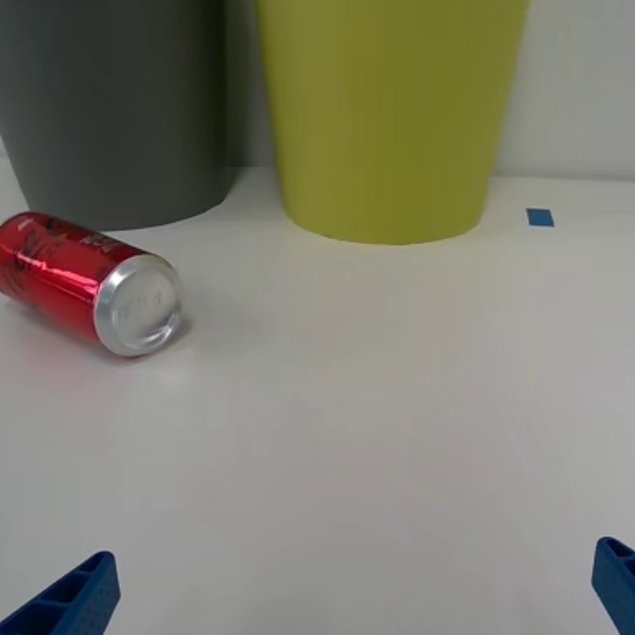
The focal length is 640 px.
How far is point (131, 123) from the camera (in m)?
0.423
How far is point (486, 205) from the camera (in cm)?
52.2
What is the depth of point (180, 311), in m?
0.339
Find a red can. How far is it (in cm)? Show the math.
Pixel: (84, 283)
Edges: (63, 329), (107, 236)
Apparent size = sqrt((107 - 63)^2 + (329 - 236)^2) = 103 px
Real size ≈ 5.3 cm
Depth = focal length * real size / apparent size = 640 * 5.3 / 103 = 32.9 cm
